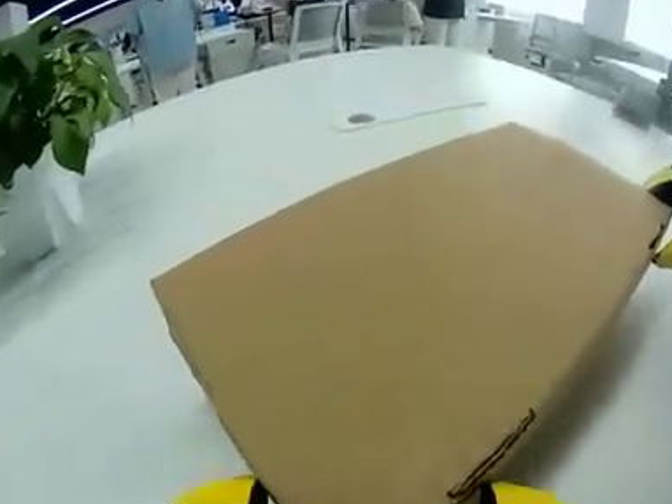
### With point (192, 76) as zero, what's the depth of point (504, 55), in meters? Answer in a sentence.
It's 1.474 meters deeper.

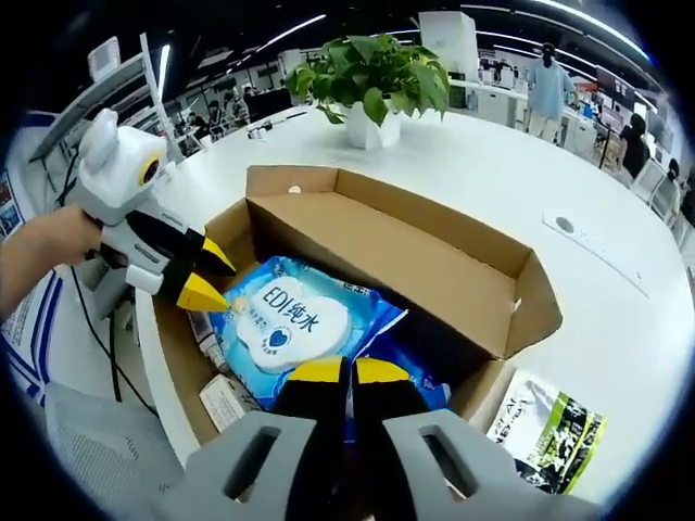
### With point (444, 141) as zero, what's the depth of point (510, 94), in meters? Answer in a sentence.
It's 1.171 meters deeper.

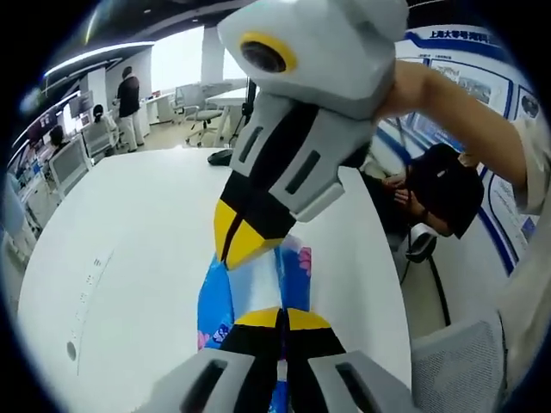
### With point (422, 132) as zero, what's the depth of point (174, 114), in meters? Answer in a sentence.
It's 1.566 meters deeper.

